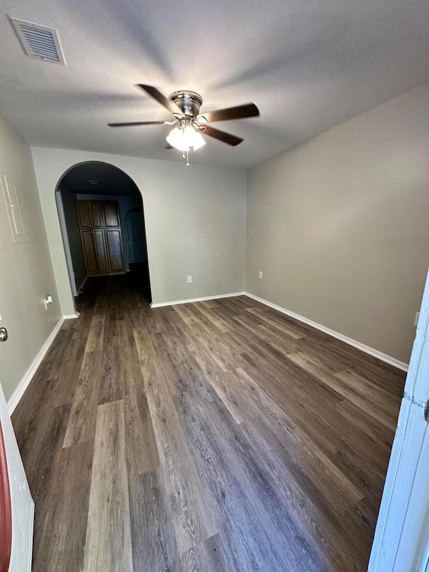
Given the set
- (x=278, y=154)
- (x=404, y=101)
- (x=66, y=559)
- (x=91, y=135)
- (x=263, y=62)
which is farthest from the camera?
(x=278, y=154)

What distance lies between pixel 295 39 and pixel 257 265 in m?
2.92

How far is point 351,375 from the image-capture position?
200 centimetres

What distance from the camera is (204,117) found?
180cm

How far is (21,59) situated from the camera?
1376 mm

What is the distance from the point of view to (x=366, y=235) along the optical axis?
2236mm

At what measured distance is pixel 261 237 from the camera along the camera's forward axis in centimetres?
378

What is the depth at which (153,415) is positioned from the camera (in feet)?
5.28

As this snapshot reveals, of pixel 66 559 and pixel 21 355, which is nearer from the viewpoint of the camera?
pixel 66 559

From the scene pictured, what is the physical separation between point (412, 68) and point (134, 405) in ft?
10.0

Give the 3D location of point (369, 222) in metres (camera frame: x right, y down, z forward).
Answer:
(1.50, -0.62, 2.20)

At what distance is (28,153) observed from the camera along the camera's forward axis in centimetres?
271

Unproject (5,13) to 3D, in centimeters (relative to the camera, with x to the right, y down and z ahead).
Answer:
(-101, -132, 110)

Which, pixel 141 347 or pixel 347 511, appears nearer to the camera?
pixel 347 511

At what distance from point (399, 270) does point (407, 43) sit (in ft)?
5.06

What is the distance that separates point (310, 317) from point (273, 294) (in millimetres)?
789

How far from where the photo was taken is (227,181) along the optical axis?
389 centimetres

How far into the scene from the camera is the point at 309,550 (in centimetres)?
92

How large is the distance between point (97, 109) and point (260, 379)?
2.73 metres

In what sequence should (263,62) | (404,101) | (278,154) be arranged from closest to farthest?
(263,62)
(404,101)
(278,154)

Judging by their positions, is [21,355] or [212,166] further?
[212,166]

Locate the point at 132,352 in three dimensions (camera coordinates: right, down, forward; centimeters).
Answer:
(-88, 71, 243)

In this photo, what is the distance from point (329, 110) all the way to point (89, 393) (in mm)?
3206
